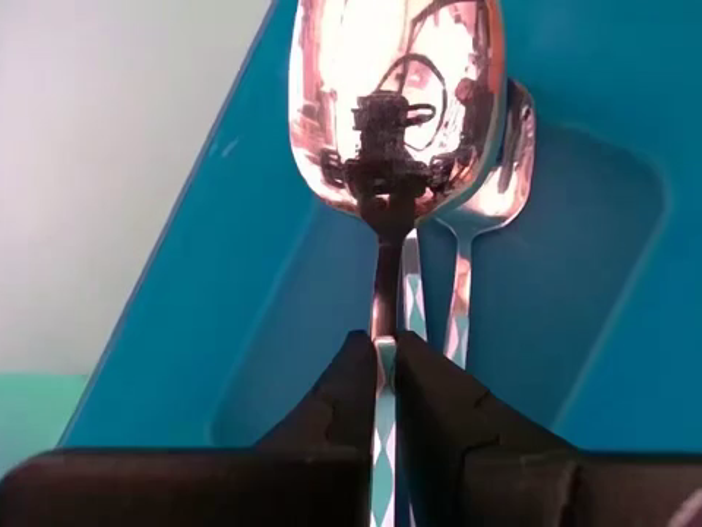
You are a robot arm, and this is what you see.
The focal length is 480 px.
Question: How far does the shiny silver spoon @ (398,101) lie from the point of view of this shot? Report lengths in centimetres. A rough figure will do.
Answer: 9 cm

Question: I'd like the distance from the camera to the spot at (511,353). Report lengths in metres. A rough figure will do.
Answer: 0.17 m

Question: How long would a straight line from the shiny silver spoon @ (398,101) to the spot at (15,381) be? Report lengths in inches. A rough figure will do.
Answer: 7 in

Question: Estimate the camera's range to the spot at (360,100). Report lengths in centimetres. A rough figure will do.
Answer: 9 cm

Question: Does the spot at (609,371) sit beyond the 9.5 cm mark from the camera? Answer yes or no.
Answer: yes

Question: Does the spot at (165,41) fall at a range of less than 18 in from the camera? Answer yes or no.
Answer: yes

